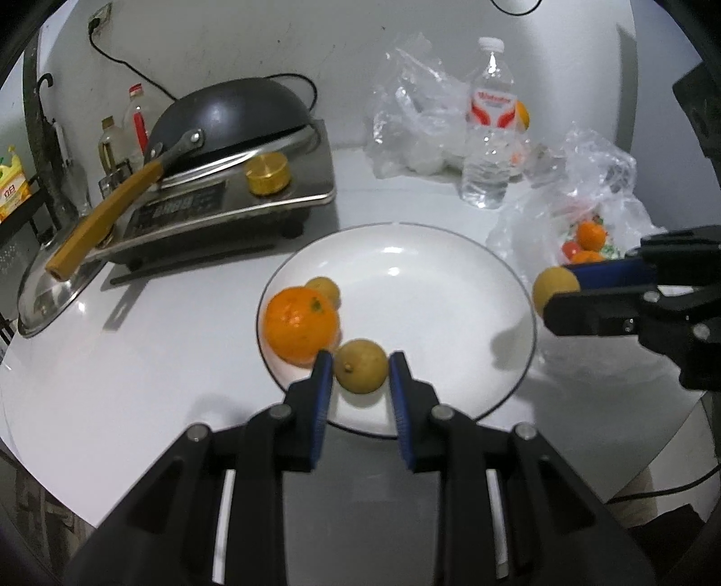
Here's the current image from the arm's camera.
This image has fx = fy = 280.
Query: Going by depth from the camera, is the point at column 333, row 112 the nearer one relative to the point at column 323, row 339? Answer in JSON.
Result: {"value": false}
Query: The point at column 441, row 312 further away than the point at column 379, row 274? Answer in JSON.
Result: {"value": false}
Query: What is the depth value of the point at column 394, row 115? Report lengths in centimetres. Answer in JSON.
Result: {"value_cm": 34.0}
